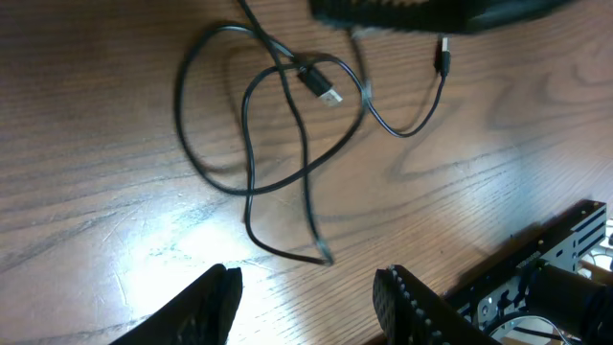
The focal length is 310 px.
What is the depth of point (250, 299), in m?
0.235
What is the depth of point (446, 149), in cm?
30.8
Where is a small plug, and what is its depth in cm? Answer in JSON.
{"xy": [311, 77], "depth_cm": 23.0}
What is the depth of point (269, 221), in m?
0.232
